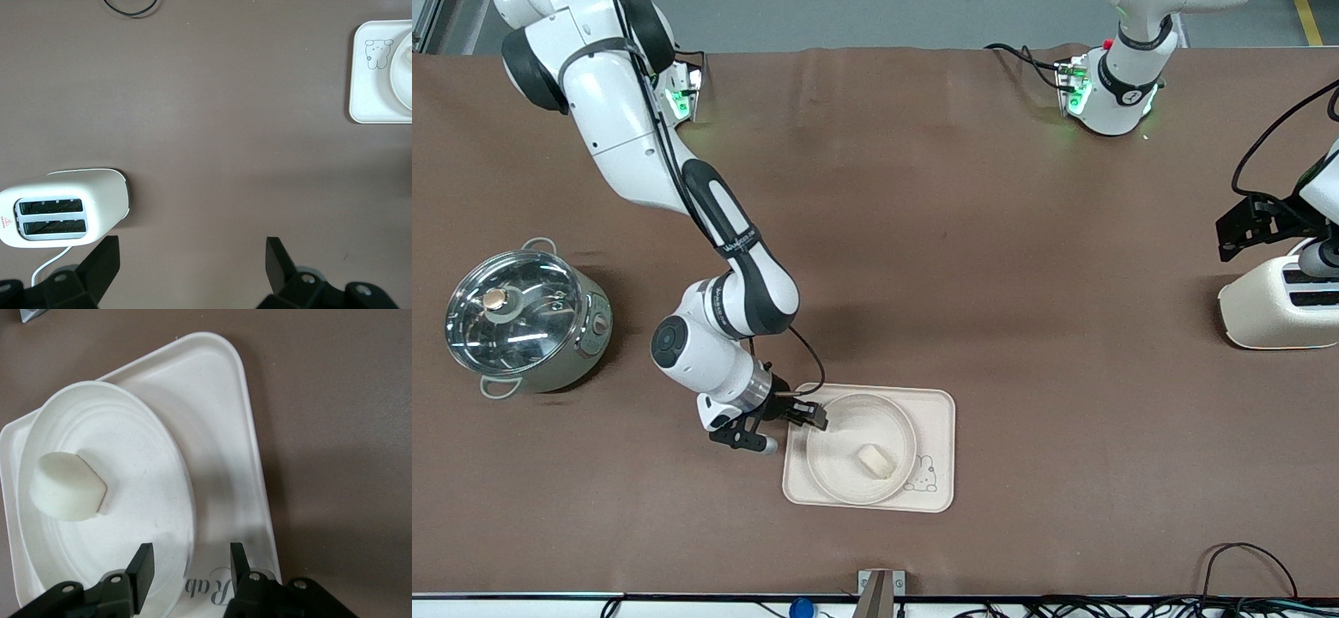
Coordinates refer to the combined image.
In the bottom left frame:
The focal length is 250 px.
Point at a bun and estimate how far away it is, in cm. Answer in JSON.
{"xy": [64, 486], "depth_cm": 19.1}
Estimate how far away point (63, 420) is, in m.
0.221
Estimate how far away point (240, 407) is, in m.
0.157
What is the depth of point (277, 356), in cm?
15.0
